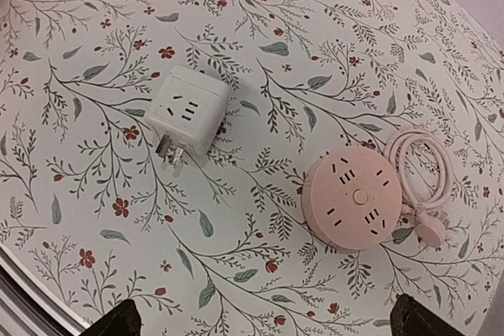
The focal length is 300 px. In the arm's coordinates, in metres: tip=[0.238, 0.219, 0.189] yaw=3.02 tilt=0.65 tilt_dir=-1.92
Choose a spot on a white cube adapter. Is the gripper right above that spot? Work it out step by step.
White cube adapter: pixel (185, 115)
Where the gripper would land: (232, 261)
Gap right in the image ≈ -0.041 m
Gap up in the image ≈ 0.120 m
Image right, in the arm's axes = (cos(yaw), sin(yaw)) = (cos(3.02), sin(3.02)) = (-0.993, 0.121)
Image up, in the arm's axes = (-sin(yaw), cos(yaw)) = (-0.121, -0.993)
Move = gap right × image right + gap up × image up = -0.041 × (-0.993, 0.121) + 0.120 × (-0.121, -0.993) = (0.026, -0.124) m
New position = tip + move = (0.238, 0.219) + (0.026, -0.124) = (0.264, 0.095) m
Length of the move = √(0.026² + (-0.124)²) = 0.127 m
Lined up (within 0.02 m)? 0.127 ≥ 0.02, so no
